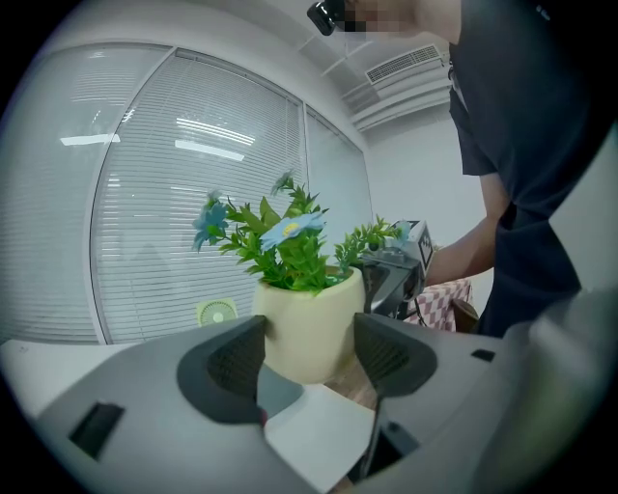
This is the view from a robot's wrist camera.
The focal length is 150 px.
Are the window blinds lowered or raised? The window blinds are lowered.
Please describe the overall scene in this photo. A gripper holds a cream pot containing an artificial-looking plant with green leaves and blue flowers. A person in dark clothing stands on the right, near another gripper-like device and a red-and-white checked cloth. Behind them are large glass panels with blinds and a white ceiling with an air vent.
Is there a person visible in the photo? Yes, on the right side.
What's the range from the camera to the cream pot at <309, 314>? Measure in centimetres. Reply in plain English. Its depth is about 7.4cm.
